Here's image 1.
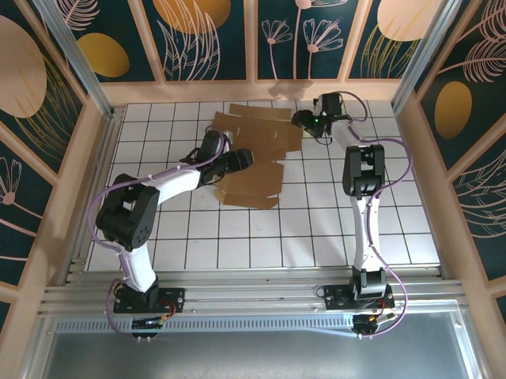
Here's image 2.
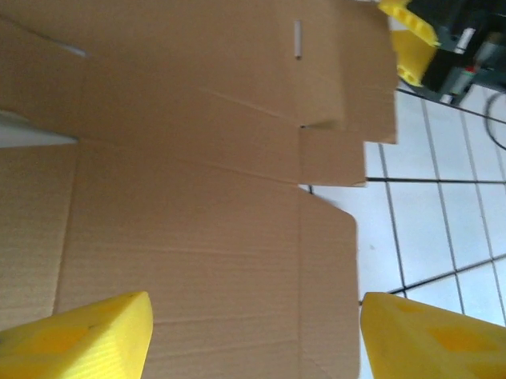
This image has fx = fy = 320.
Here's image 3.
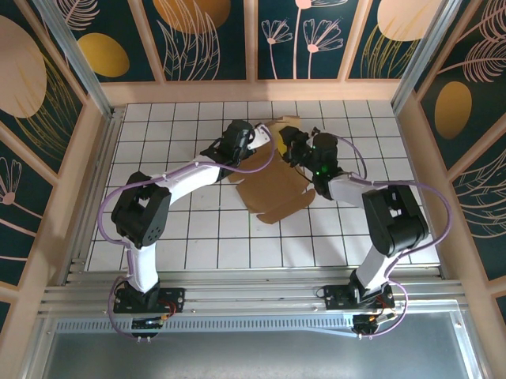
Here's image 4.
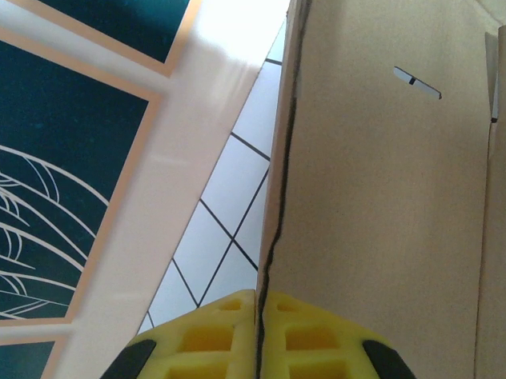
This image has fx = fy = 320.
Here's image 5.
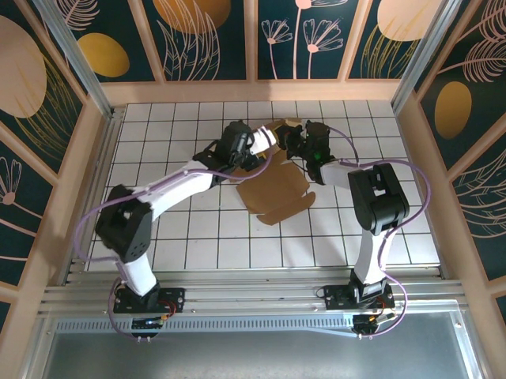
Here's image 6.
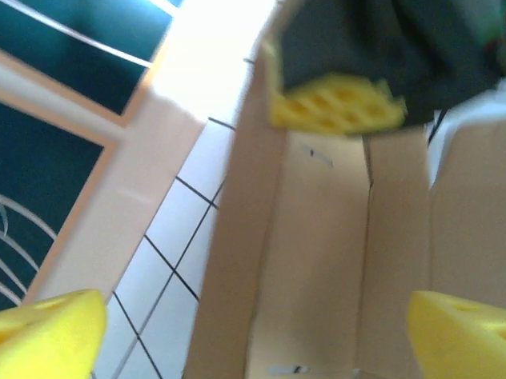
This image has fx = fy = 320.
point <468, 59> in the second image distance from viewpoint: 25.0 cm
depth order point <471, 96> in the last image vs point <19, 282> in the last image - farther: point <19, 282> in the last image
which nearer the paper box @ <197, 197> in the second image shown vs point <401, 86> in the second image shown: the paper box @ <197, 197> in the second image shown
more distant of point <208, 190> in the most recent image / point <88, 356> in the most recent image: point <208, 190> in the most recent image
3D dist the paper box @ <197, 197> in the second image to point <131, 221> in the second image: 4.0 cm
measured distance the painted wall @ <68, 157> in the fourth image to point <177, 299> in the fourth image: 22.5 cm
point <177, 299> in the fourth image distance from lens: 42.5 cm
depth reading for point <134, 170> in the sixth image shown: 42.7 cm
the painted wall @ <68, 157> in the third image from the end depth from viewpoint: 32.9 cm
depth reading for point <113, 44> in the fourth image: 30.4 cm
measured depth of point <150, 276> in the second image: 16.3 cm
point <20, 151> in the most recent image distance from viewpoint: 33.8 cm
